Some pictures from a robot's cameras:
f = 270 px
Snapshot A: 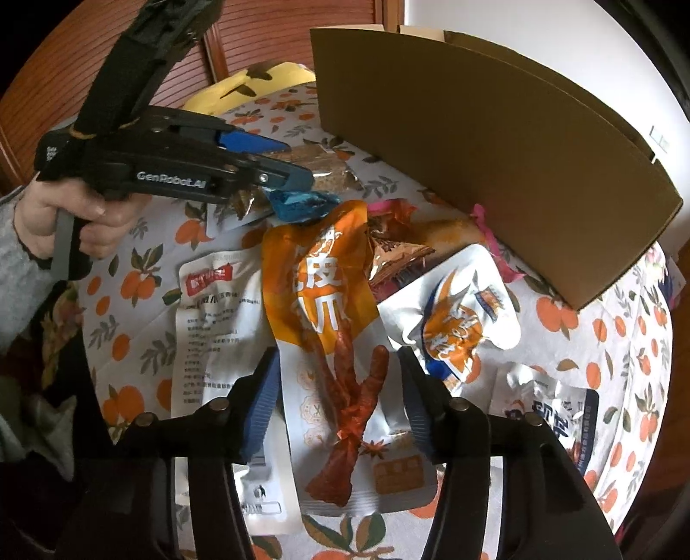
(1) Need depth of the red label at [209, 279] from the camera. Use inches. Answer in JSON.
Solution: {"value_in": 6.3}
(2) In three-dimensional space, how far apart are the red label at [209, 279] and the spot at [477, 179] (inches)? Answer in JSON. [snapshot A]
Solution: {"value_in": 7.6}
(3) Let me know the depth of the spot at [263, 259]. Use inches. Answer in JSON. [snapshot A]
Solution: {"value_in": 5.8}
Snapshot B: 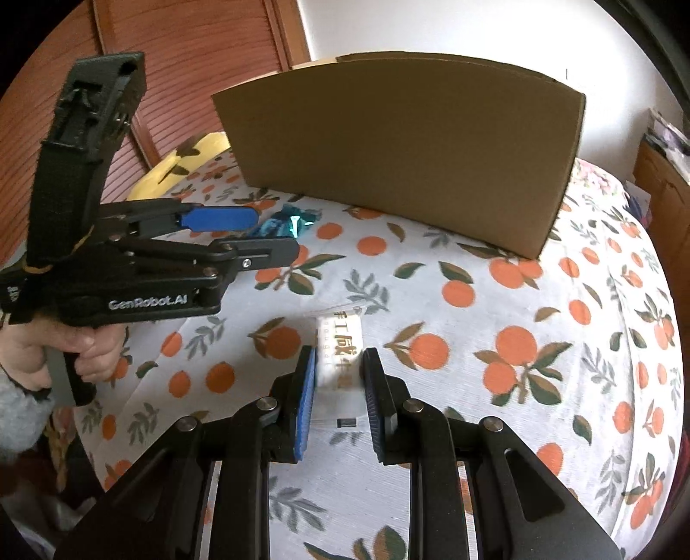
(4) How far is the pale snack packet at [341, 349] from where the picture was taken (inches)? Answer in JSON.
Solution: {"value_in": 4.4}
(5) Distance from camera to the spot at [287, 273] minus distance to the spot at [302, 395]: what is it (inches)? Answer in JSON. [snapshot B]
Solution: {"value_in": 3.9}
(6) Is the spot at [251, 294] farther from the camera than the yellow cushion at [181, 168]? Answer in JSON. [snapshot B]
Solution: {"value": false}
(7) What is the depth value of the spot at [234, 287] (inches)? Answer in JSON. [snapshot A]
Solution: {"value_in": 6.0}
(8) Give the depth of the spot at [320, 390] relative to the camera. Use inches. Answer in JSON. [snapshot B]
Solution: {"value_in": 4.0}
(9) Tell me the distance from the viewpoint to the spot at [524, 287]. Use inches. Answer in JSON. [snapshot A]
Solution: {"value_in": 6.0}
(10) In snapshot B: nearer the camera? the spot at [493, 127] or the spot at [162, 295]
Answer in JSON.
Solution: {"value": "spot at [162, 295]"}
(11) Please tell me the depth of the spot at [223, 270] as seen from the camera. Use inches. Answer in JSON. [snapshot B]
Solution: {"value_in": 4.7}
